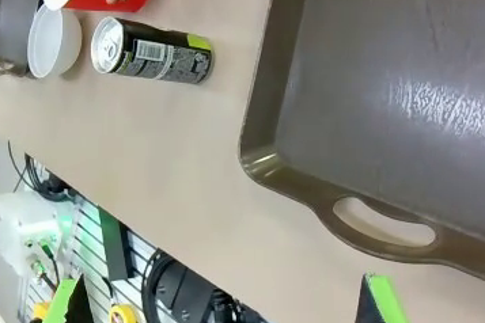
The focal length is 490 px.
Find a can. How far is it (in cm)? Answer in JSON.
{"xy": [127, 48], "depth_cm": 42.3}
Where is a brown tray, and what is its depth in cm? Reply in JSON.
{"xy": [438, 72], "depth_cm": 33.1}
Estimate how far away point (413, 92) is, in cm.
34.4
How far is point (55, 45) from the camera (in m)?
0.655
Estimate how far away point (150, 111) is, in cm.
57.4
